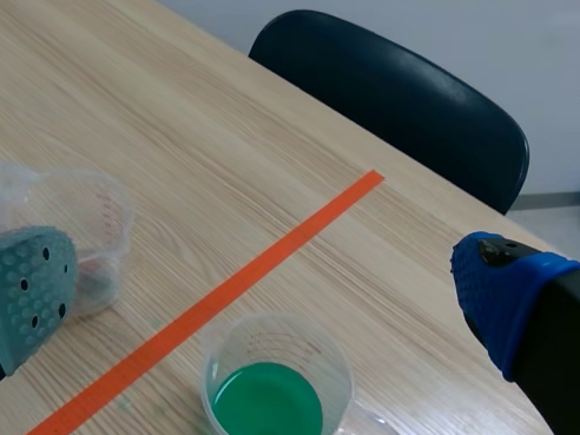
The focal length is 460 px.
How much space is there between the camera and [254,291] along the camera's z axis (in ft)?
1.365

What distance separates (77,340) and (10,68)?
0.400 metres

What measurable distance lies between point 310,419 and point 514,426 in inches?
7.26

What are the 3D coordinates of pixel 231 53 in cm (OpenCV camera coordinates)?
(-8.7, -24.5, 70.2)

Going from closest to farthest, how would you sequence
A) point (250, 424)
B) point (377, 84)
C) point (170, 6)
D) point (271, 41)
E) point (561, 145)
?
point (250, 424), point (377, 84), point (271, 41), point (170, 6), point (561, 145)

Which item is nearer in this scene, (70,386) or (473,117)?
(70,386)

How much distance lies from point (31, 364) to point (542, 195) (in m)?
1.771

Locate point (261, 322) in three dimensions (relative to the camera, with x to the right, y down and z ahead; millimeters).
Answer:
(-19, 68, 298)

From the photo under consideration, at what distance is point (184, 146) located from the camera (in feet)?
1.760

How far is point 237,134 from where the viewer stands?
0.569 meters

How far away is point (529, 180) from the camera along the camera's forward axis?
160.6cm

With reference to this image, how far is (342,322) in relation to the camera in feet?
1.342

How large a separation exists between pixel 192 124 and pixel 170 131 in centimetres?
3.1

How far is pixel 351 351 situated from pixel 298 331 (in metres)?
0.109

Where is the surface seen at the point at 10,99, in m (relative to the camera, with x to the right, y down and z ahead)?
(-0.322, -0.136, 0.544)

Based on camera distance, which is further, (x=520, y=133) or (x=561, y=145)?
(x=561, y=145)

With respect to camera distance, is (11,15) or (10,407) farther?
(11,15)

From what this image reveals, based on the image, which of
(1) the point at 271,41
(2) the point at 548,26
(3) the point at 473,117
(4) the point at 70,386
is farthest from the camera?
(2) the point at 548,26

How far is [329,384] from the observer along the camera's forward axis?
28.7 centimetres

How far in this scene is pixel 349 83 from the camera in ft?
2.167

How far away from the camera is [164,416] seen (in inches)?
12.95

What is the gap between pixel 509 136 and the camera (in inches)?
22.29

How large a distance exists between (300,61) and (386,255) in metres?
0.348
